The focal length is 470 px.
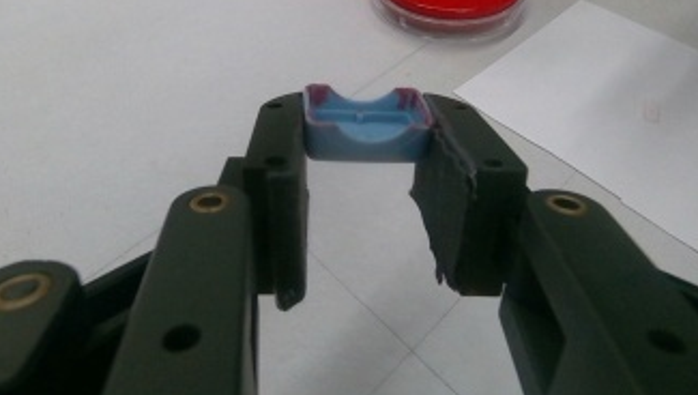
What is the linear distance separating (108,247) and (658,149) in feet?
0.706

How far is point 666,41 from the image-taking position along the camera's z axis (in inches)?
8.99

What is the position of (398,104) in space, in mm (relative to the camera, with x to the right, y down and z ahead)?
(9, -18, 87)

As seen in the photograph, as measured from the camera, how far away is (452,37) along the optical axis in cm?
23.0

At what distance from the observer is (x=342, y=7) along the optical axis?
9.71 inches

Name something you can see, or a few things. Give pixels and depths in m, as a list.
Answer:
- paper (649, 123): 0.198 m
- curved notch (366, 123): 0.084 m

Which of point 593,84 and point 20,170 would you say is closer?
point 20,170

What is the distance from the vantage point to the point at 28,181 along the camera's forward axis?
181 millimetres

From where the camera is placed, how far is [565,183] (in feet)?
0.589

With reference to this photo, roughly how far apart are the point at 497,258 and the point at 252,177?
0.039 meters

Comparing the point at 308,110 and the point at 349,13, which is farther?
the point at 349,13

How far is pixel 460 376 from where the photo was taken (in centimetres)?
14.1

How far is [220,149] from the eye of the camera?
19.1 cm

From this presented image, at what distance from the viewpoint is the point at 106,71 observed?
218mm

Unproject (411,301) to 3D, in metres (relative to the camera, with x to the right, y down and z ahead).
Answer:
(0.020, 0.034, 0.154)

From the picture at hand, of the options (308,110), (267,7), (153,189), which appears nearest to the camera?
(308,110)

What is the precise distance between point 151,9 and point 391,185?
17.3 cm
